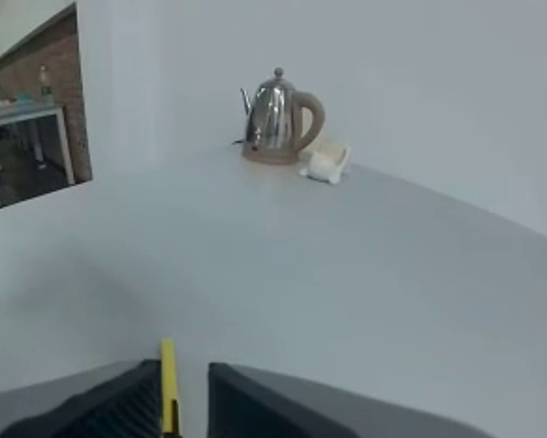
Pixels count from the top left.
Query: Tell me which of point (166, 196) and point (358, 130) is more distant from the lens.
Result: point (358, 130)
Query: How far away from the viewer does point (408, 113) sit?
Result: 637 mm
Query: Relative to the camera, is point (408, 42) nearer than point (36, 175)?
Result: yes
